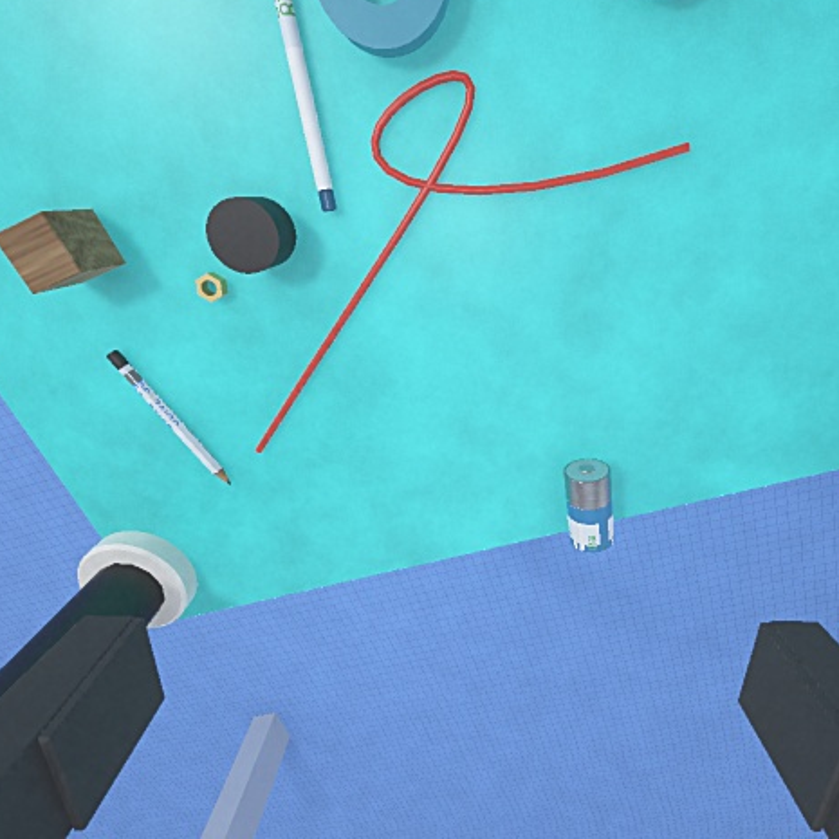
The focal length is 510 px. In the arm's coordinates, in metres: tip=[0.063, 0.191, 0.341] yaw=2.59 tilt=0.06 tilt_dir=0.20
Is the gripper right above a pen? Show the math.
Pen: pixel (304, 91)
Where the gripper would land: (476, 319)
Offset right in the picture ≈ -0.100 m
Offset up in the picture ≈ 0.129 m
Picture right, in the arm's axes = (cos(yaw), sin(yaw)) = (cos(2.59), sin(2.59)) = (-0.852, 0.524)
Picture up, in the arm's axes = (-sin(yaw), cos(yaw)) = (-0.524, -0.852)
Move = offset right * picture right + offset up * picture up = -0.100 * (-0.852, 0.524) + 0.129 * (-0.524, -0.852) = (0.018, -0.162) m
Goal = tip + move = (0.063, 0.191) + (0.018, -0.162) = (0.081, 0.029) m
Length of the move = sqrt(0.018^2 + (-0.162)^2) = 0.163 m
Lined up (within 0.02 m)? 0.163 >= 0.02, so no
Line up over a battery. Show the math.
Battery: pixel (589, 504)
Where the gripper would land: (476, 319)
Offset right in the picture ≈ 0.083 m
Offset up in the picture ≈ -0.122 m
Picture right, in the arm's axes = (cos(yaw), sin(yaw)) = (cos(2.59), sin(2.59)) = (-0.852, 0.524)
Picture up, in the arm's axes = (-sin(yaw), cos(yaw)) = (-0.524, -0.852)
Move = offset right * picture right + offset up * picture up = 0.083 * (-0.852, 0.524) + (-0.122) * (-0.524, -0.852) = (-0.007, 0.147) m
Goal = tip + move = (0.063, 0.191) + (-0.007, 0.147) = (0.056, 0.338) m
Length of the move = sqrt((-0.007)^2 + 0.147^2) = 0.147 m
Lined up before the move (within 0.02 m)? 0.147 >= 0.02, so no
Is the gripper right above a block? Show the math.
Block: pixel (58, 249)
Where the gripper would land: (476, 319)
Offset right in the picture ≈ -0.240 m
Offset up in the picture ≈ 0.043 m
Picture right, in the arm's axes = (cos(yaw), sin(yaw)) = (cos(2.59), sin(2.59)) = (-0.852, 0.524)
Picture up, in the arm's axes = (-sin(yaw), cos(yaw)) = (-0.524, -0.852)
Move = offset right * picture right + offset up * picture up = -0.240 * (-0.852, 0.524) + 0.043 * (-0.524, -0.852) = (0.182, -0.162) m
Goal = tip + move = (0.063, 0.191) + (0.182, -0.162) = (0.245, 0.029) m
Length of the move = sqrt(0.182^2 + (-0.162)^2) = 0.244 m
Lined up (within 0.02 m)? 0.244 >= 0.02, so no
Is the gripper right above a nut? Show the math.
Nut: pixel (206, 291)
Where the gripper would land: (476, 319)
Offset right in the picture ≈ -0.178 m
Offset up in the picture ≈ 0.015 m
Picture right, in the arm's axes = (cos(yaw), sin(yaw)) = (cos(2.59), sin(2.59)) = (-0.852, 0.524)
Picture up, in the arm's axes = (-sin(yaw), cos(yaw)) = (-0.524, -0.852)
Move = offset right * picture right + offset up * picture up = -0.178 * (-0.852, 0.524) + 0.015 * (-0.524, -0.852) = (0.144, -0.106) m
Goal = tip + move = (0.063, 0.191) + (0.144, -0.106) = (0.207, 0.085) m
Length of the move = sqrt(0.144^2 + (-0.106)^2) = 0.179 m
Lined up (within 0.02 m)? 0.179 >= 0.02, so no
